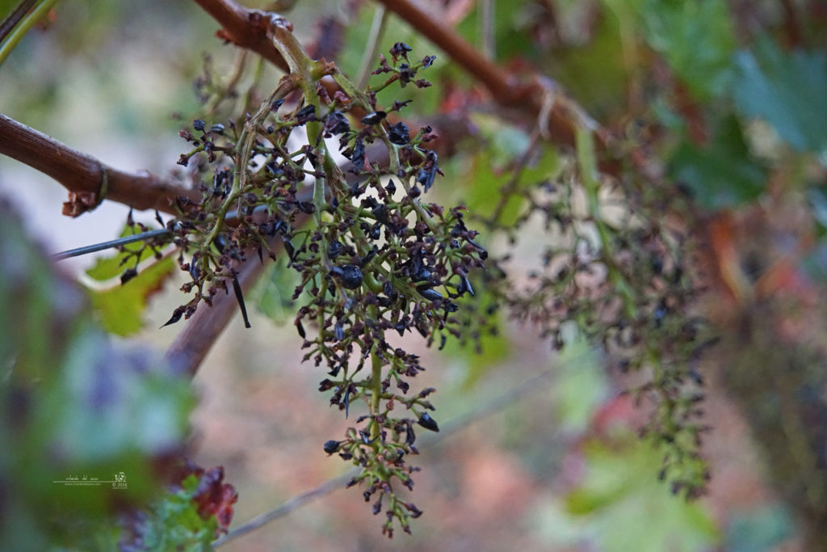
- Before I do anything, I need to know how wide the dried grape cluster at (337, 244) is.
Options: 11.7 cm | 23.1 cm
- 11.7 cm
- How long is the dried grape cluster at (337, 244) at its longest point?
Options: 9.4 cm | 19.0 cm
- 19.0 cm
- Guess how far the dried grape cluster at (337, 244) is from the lens.
Options: 66.4 cm | 39.3 cm
- 39.3 cm
